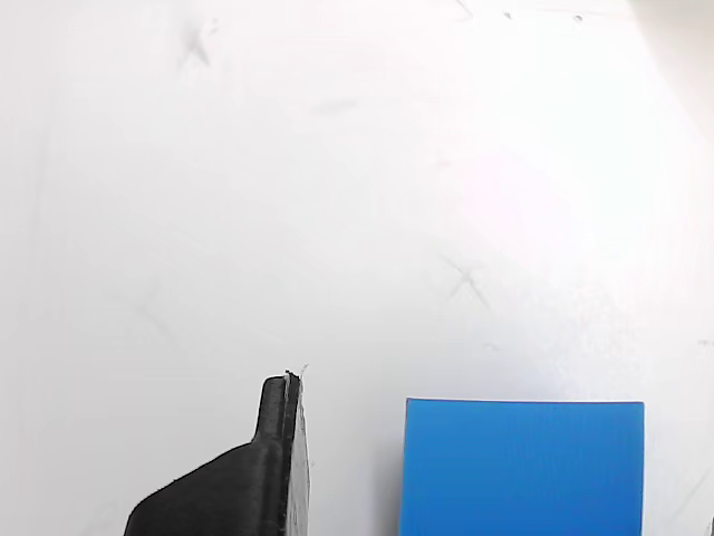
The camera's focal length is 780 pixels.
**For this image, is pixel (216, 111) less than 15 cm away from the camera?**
No

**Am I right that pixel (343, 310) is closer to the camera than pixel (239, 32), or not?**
Yes

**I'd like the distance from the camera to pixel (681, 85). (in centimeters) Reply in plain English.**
I'd say 25.2 cm.

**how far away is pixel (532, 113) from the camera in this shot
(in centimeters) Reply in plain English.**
25.0 cm from the camera.

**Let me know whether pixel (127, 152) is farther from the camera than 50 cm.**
No

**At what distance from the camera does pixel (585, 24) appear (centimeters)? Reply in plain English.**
26.2 cm.

